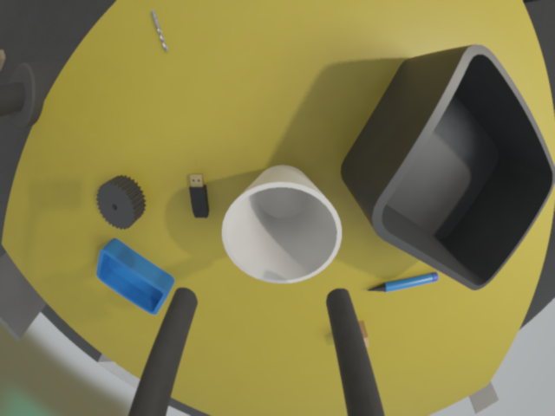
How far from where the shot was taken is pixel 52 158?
20.4 centimetres

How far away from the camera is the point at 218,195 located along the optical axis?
0.729ft

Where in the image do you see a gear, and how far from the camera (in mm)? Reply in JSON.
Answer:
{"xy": [120, 202], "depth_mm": 202}

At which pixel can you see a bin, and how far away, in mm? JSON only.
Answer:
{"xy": [458, 166], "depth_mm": 196}

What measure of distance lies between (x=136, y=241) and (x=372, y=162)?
0.27 meters

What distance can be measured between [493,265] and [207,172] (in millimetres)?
296

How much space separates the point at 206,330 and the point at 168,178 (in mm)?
244

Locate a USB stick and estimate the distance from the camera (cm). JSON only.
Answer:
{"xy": [199, 196], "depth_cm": 21.4}

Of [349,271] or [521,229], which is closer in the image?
[521,229]

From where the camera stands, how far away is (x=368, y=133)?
17.4 centimetres

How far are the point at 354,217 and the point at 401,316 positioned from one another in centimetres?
20.5

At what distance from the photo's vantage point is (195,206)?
0.22m

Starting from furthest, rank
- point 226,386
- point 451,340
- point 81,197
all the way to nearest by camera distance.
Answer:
point 226,386
point 451,340
point 81,197

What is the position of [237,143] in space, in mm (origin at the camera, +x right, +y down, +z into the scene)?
(-35, -57, 200)

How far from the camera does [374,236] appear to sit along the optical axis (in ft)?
0.78

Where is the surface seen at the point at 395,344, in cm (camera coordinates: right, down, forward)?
(21.3, 24.5, 33.8)

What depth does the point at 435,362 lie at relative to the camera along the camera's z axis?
39.7 centimetres

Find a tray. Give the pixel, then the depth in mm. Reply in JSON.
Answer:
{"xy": [130, 281], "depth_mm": 280}

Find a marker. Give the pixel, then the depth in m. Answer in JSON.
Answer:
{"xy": [406, 282], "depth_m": 0.255}

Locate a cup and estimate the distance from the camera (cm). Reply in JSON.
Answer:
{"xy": [282, 228], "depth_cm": 21.3}

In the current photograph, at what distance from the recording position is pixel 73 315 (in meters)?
0.36

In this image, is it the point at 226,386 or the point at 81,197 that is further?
the point at 226,386

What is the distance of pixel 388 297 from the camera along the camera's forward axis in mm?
280
